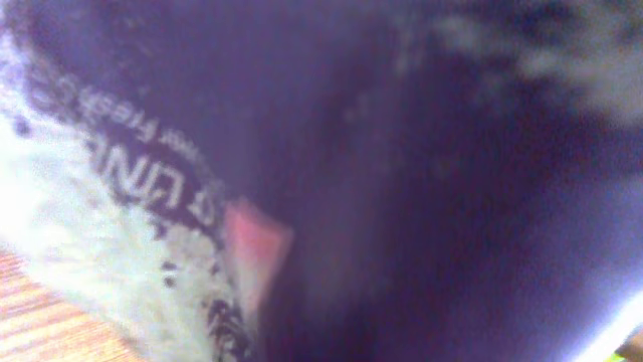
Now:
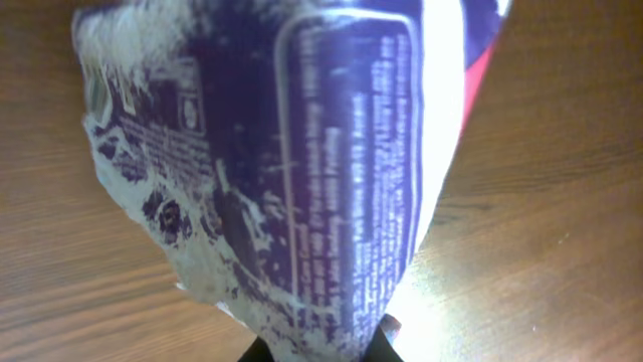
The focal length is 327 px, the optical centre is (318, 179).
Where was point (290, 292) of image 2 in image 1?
moved
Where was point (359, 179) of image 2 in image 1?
moved
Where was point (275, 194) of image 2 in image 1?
moved
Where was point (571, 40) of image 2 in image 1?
out of view
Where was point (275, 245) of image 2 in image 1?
moved
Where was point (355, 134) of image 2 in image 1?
moved
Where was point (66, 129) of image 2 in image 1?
out of view
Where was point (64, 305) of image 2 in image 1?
out of view
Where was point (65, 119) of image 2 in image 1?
out of view
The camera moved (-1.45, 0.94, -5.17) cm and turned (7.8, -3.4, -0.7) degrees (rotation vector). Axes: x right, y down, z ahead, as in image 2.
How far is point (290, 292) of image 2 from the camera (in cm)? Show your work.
Match in image 1: it moved, so can't triangulate
Depth by eye ≈ 6.4 cm
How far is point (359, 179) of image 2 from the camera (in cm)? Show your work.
Match in image 1: it moved, so can't triangulate
Depth by eye ≈ 5.7 cm
